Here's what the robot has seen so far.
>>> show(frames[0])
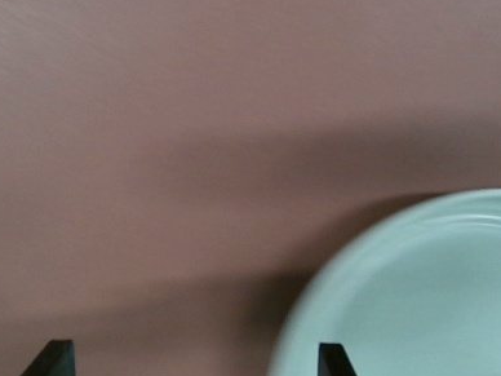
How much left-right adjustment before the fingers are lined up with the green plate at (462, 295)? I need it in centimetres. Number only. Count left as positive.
-12.5
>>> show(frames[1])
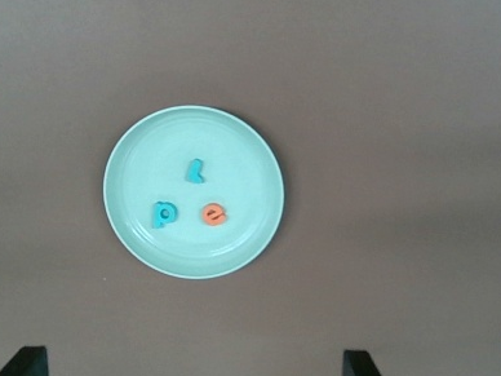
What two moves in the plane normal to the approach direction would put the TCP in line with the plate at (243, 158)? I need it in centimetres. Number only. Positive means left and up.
-2.6, 3.7
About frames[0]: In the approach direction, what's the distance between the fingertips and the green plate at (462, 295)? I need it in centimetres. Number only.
8.0
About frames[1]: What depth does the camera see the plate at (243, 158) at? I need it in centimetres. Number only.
55.4
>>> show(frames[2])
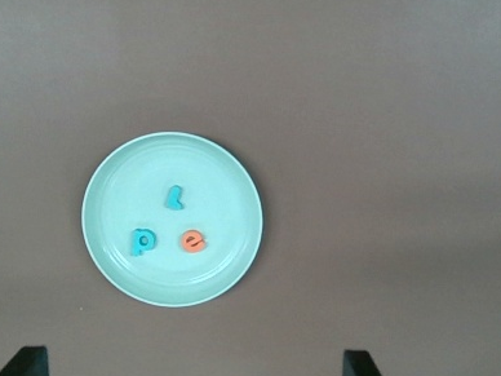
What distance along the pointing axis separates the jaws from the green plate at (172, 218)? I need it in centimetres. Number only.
40.6
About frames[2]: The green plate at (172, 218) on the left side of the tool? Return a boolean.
true
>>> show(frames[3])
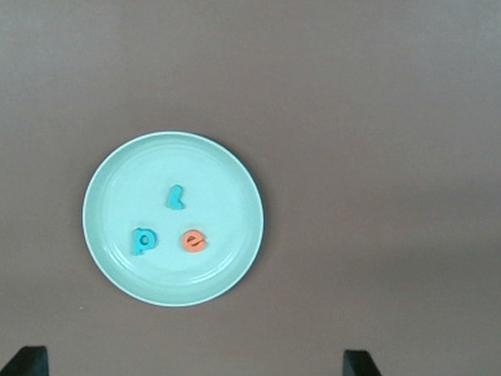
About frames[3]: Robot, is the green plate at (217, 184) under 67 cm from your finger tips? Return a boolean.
true
